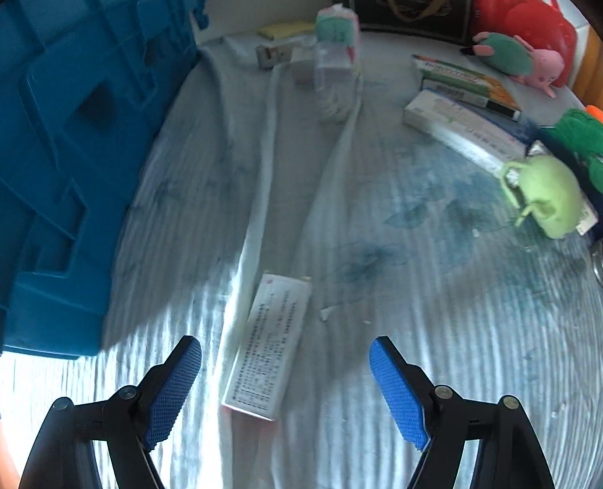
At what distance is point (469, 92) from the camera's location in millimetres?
217

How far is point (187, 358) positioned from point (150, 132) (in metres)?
0.250

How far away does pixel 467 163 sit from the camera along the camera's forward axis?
184 mm

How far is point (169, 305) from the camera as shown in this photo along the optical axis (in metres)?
0.149

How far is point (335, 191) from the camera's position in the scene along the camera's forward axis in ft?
0.540

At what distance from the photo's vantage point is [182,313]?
0.145 m

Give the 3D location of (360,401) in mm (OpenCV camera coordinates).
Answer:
(32, 81, 115)

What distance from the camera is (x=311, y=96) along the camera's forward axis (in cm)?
23.1

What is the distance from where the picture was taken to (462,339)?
0.123 meters

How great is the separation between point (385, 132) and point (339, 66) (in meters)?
0.071

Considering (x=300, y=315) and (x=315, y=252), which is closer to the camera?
(x=300, y=315)

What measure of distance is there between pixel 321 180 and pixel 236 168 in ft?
0.211

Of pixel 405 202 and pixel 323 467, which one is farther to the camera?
pixel 405 202

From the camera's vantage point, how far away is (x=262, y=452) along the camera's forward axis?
9.9 centimetres

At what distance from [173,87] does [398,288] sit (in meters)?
0.351

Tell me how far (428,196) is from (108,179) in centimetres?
24.4

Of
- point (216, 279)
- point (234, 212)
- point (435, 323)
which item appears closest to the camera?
point (435, 323)

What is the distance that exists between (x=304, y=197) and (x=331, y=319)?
7.8 cm

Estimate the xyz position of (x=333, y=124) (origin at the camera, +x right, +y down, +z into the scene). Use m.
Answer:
(0.028, -0.104, 0.205)

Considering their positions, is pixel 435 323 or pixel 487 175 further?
pixel 487 175

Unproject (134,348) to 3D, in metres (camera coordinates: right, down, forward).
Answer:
(-0.111, 0.068, 0.136)

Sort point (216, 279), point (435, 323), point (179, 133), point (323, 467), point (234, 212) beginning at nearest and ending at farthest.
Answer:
point (323, 467) → point (435, 323) → point (216, 279) → point (234, 212) → point (179, 133)

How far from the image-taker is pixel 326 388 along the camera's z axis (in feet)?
0.390
